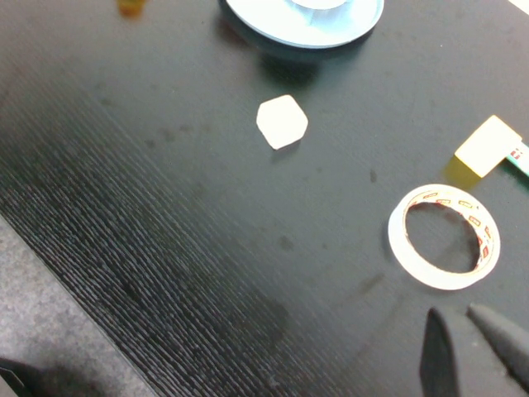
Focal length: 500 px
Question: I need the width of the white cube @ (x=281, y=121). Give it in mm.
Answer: approximately 43 millimeters

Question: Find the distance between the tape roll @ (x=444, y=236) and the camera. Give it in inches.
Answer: approximately 17.7 inches

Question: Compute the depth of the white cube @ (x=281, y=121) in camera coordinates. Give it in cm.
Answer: approximately 45.4 centimeters

